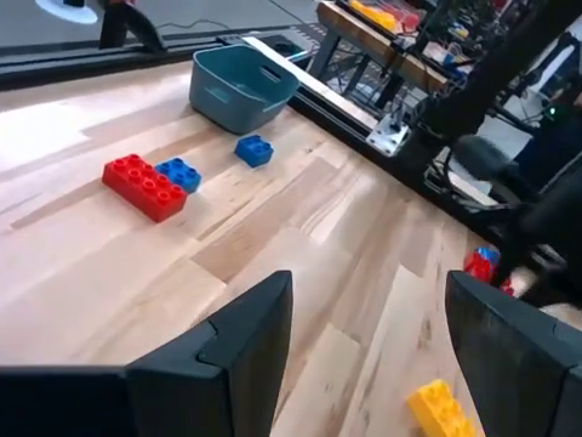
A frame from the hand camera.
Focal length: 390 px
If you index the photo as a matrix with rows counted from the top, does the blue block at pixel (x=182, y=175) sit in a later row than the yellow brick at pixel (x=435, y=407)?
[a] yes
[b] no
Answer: b
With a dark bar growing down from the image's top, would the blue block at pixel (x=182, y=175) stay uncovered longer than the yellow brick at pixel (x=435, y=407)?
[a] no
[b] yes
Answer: a
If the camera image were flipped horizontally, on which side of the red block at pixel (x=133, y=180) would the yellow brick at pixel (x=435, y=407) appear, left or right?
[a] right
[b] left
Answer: b
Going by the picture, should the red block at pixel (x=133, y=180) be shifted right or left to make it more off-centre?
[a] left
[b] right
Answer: a
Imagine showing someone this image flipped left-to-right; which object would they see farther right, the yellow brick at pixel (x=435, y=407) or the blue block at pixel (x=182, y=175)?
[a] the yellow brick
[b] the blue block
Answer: b
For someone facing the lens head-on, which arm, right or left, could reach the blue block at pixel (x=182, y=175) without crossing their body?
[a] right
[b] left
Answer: a
